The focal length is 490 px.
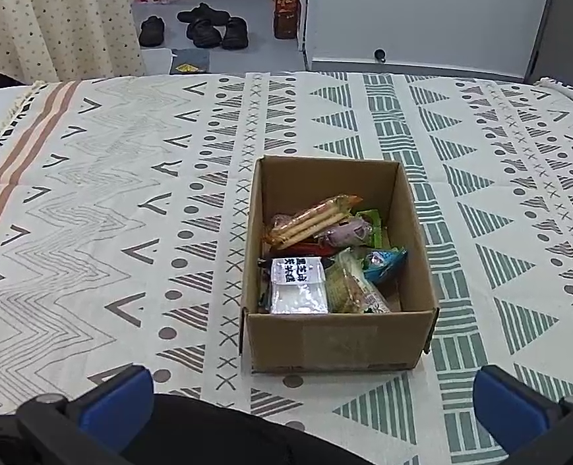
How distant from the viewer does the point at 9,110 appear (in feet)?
2.533

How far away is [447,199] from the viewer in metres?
0.605

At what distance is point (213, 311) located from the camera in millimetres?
470

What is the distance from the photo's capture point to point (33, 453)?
7.9 cm

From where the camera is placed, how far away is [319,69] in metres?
1.830

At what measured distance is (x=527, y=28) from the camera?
5.411 ft

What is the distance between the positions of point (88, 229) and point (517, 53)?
71.16 inches

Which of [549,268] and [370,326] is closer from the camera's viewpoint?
[370,326]

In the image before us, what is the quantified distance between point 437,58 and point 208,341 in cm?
169.3

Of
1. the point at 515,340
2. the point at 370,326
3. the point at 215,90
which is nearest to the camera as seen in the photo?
the point at 370,326

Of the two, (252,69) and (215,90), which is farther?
(252,69)

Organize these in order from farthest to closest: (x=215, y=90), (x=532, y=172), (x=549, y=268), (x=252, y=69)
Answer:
1. (x=252, y=69)
2. (x=215, y=90)
3. (x=532, y=172)
4. (x=549, y=268)

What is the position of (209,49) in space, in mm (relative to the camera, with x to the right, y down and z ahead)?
(-336, -785, 1988)

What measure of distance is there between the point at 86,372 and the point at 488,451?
368 millimetres

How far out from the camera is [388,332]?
0.367 metres

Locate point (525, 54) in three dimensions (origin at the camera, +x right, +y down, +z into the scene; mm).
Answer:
(960, -737, 1731)

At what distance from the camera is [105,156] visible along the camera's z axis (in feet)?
2.211

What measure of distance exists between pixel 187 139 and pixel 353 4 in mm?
1247

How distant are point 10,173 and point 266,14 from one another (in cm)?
197.1

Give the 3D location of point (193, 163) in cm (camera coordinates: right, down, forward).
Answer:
(-12.7, -9.5, 65.7)

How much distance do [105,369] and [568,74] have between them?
1.755 meters

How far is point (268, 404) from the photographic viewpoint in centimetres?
40.4

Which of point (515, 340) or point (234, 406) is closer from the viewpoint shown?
point (234, 406)
